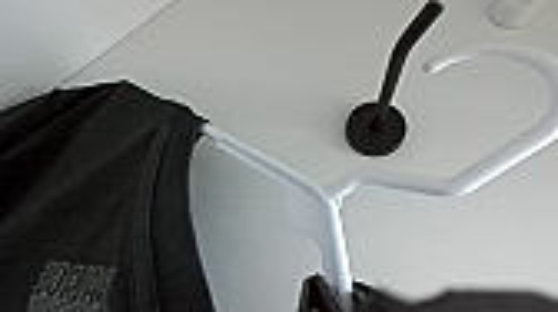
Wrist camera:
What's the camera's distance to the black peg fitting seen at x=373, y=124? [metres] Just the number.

0.185

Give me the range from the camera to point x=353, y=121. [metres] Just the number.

0.192

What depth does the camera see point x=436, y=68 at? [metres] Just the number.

0.201

